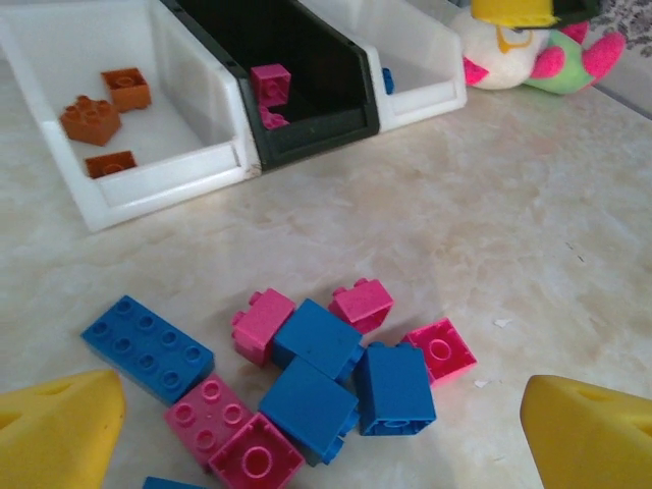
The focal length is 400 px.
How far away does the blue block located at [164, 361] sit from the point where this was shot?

~20.6 centimeters

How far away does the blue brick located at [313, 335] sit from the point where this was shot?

~21.5 centimeters

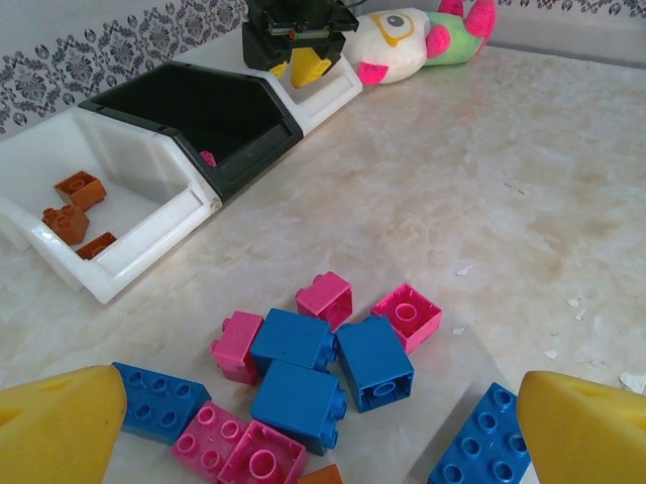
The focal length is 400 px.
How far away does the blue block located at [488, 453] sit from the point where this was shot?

~18.7 centimeters

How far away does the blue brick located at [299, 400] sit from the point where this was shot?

~20.3 centimeters

